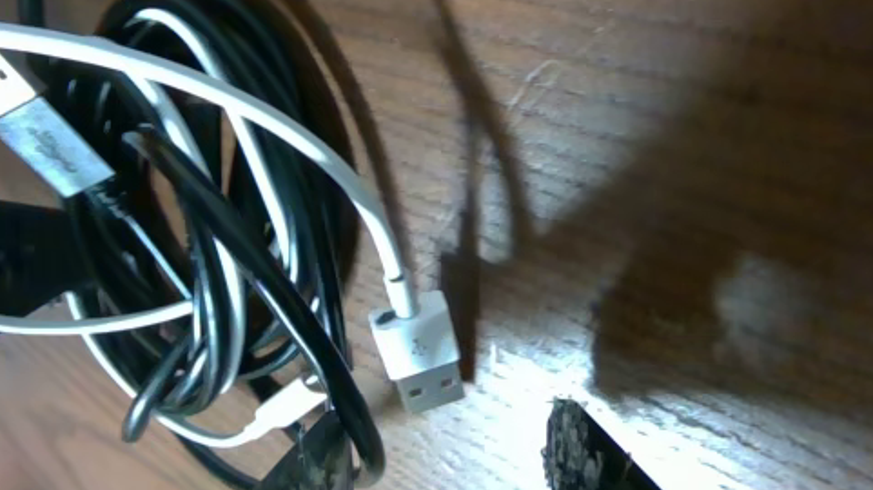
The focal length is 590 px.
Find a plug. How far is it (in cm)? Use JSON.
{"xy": [414, 338], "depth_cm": 10.8}
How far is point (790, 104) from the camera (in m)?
0.07
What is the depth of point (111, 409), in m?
0.21
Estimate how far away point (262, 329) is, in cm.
13.1
